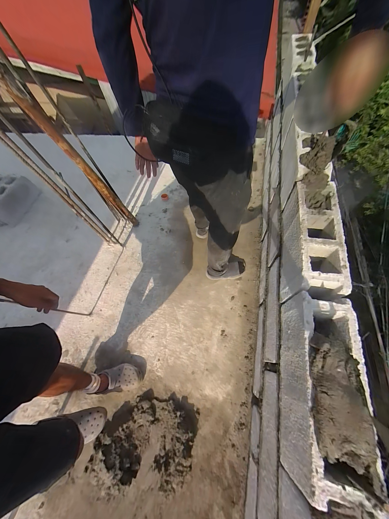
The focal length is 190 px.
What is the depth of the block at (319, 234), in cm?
66.0
